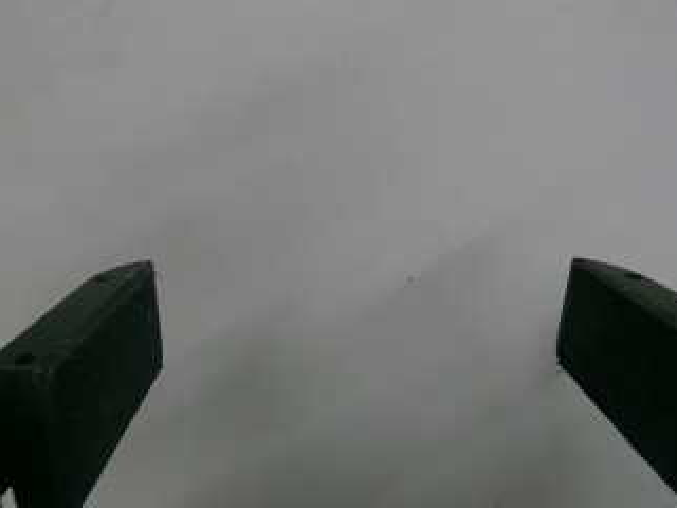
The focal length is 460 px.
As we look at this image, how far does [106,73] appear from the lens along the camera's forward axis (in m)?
0.161

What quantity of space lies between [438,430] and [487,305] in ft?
0.114

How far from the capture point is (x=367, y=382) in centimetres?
12.0

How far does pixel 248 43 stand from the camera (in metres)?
0.160

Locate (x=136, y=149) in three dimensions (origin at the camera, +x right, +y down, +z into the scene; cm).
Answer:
(-6.8, -3.5, 14.9)

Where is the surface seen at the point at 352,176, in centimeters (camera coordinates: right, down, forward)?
(0.4, -2.3, 14.0)

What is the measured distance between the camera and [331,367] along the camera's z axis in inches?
4.81

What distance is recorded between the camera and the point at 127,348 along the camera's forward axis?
7.9cm

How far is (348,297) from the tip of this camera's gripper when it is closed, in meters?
0.015

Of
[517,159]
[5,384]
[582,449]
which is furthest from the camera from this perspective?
[517,159]

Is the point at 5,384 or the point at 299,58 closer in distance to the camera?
the point at 5,384

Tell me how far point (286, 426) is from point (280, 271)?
4.2 cm

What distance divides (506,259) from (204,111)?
0.106 meters

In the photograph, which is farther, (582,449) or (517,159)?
(517,159)

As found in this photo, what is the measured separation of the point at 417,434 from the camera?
0.115 metres

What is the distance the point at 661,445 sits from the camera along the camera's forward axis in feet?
0.245

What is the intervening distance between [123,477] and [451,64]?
15.5 centimetres

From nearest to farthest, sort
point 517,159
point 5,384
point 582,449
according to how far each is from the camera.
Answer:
point 5,384 → point 582,449 → point 517,159

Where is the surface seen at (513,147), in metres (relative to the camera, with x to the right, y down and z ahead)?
(0.051, -0.032, 0.139)

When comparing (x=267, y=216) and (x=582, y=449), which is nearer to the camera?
(x=582, y=449)

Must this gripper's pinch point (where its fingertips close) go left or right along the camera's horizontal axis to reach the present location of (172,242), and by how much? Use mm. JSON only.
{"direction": "left", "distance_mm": 53}

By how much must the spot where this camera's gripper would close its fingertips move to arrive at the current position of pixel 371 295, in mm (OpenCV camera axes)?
(6, 4, 14)

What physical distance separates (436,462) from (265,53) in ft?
0.450

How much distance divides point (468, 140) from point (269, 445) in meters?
0.103

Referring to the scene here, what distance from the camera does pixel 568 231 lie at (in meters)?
0.129

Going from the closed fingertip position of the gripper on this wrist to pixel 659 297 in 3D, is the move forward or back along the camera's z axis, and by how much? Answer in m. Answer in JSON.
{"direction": "back", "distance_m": 0.035}

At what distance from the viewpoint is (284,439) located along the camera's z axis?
4.62 inches
